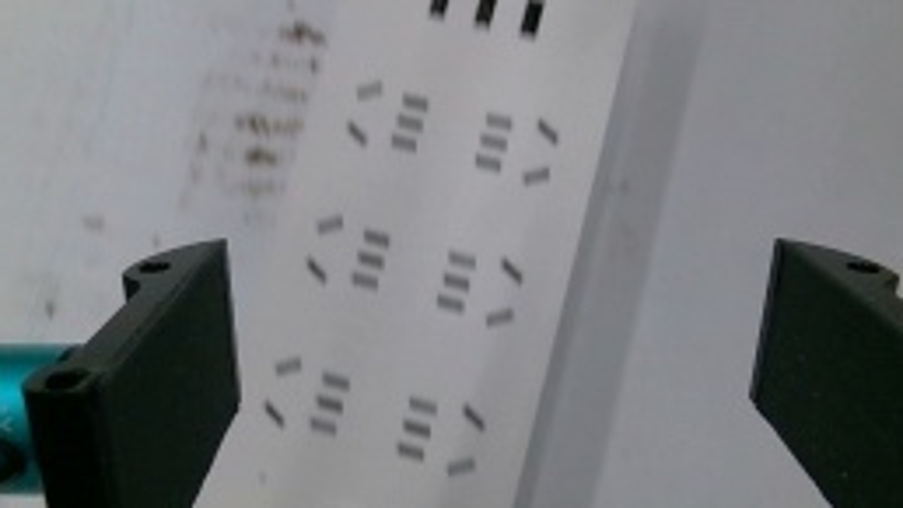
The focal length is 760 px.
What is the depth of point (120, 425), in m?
0.075
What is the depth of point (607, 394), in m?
0.234
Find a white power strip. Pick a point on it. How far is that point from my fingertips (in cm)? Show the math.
Where the fingertips would meet: pixel (495, 330), depth ≈ 11.4 cm
White power strip: pixel (432, 296), depth ≈ 21.4 cm
Forward = object depth - fingertip depth = 21.4 - 11.4 = 10.0 cm
Right of the fingertips ≈ -0.9 cm
Down from the fingertips ≈ -0.3 cm
Straight-line distance = √(forward² + right² + down²) = √(10.0² + (-0.9)² + (-0.3)²) = 10.0 cm
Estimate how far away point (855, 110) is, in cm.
24.3
